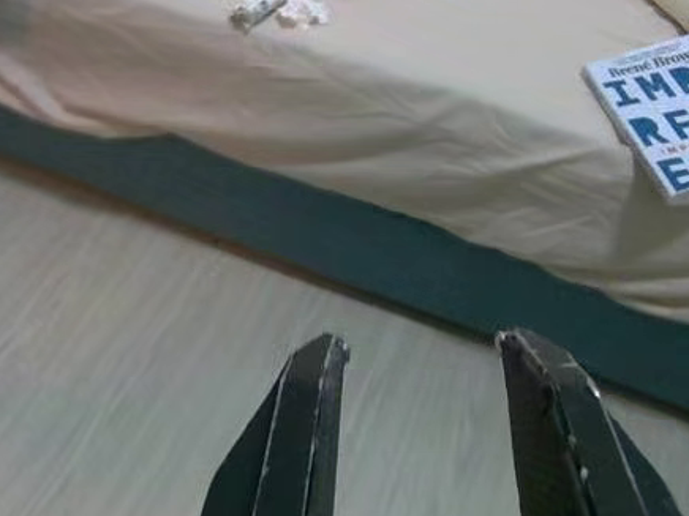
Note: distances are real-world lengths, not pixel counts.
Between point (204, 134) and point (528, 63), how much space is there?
403 millimetres

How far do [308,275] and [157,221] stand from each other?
0.899 feet

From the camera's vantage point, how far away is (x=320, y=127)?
0.733 metres

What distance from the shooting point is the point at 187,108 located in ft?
2.620

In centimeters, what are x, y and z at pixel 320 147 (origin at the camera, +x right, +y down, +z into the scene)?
(-3.0, -13.1, 75.1)

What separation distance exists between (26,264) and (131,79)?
38.5 cm

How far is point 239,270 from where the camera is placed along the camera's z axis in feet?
3.442

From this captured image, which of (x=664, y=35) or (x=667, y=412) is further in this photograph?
(x=667, y=412)

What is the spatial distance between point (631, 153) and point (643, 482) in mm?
620

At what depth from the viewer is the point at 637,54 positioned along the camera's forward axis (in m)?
0.680

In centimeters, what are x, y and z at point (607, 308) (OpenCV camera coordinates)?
(33.1, 6.3, 79.3)

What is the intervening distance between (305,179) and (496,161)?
0.798ft

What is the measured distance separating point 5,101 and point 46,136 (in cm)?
8.4

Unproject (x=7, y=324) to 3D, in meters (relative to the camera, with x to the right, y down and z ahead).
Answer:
(-0.489, 0.095, 0.949)

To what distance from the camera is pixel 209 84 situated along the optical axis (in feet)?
2.501

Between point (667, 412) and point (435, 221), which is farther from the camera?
point (667, 412)

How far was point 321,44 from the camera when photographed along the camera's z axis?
69.2cm

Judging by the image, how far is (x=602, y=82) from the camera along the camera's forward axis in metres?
0.663

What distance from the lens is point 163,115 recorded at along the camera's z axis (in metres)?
0.820

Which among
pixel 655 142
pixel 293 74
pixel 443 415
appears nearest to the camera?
pixel 655 142

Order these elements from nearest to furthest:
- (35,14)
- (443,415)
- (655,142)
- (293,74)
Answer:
(655,142) < (293,74) < (35,14) < (443,415)

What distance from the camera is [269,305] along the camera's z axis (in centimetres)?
101.6

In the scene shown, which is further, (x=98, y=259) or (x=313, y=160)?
(x=98, y=259)
